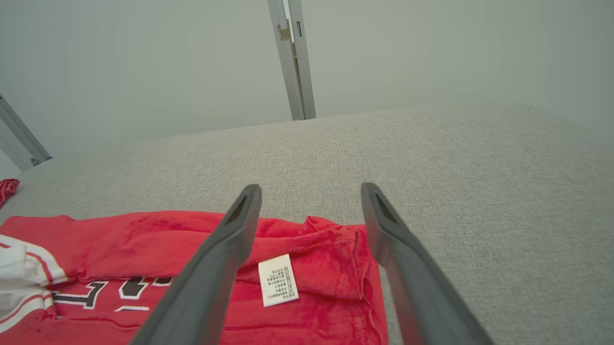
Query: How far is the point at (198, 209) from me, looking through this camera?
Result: about 11.2 in
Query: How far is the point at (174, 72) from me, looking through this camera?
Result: about 28.0 in
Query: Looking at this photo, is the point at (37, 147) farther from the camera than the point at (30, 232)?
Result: yes
